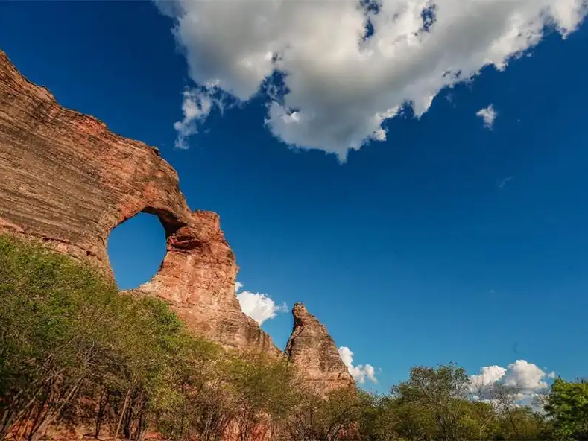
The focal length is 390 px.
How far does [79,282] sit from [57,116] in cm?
2706

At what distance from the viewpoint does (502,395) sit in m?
66.7

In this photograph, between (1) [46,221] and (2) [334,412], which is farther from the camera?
(2) [334,412]

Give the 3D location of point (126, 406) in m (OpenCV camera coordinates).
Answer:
(-13.68, 15.18, 32.10)

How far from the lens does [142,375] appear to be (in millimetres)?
26496

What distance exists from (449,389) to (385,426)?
1036cm

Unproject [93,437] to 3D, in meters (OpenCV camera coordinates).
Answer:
(-17.24, 18.68, 33.83)

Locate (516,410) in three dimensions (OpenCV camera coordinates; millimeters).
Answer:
(39070, 33511, 69010)

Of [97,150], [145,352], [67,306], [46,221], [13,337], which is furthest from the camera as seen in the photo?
[97,150]

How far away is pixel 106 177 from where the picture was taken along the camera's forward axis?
1910 inches

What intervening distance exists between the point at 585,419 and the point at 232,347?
4359 centimetres

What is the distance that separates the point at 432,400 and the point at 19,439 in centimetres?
4725

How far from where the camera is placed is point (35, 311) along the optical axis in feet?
62.9

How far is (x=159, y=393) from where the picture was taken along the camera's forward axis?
92.2ft

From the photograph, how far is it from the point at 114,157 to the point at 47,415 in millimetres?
34233

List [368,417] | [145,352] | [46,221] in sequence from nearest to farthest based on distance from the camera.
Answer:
[145,352]
[46,221]
[368,417]

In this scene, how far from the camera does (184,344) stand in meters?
34.0

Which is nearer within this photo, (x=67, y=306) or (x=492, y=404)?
(x=67, y=306)

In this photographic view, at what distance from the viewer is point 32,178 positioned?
1563 inches

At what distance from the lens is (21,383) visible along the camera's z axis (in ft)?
76.8

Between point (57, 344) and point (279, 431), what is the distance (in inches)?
1763

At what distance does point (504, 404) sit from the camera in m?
66.9
